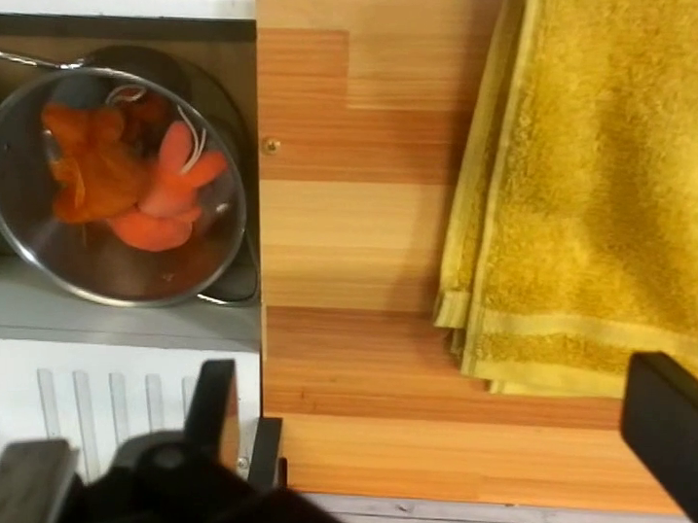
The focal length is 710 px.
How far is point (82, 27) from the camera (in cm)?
36.6
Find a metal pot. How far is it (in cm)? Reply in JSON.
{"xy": [116, 275], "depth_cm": 38.0}
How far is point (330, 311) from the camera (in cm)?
32.8
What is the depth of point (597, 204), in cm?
28.5
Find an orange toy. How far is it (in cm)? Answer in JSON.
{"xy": [98, 170], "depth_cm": 36.4}
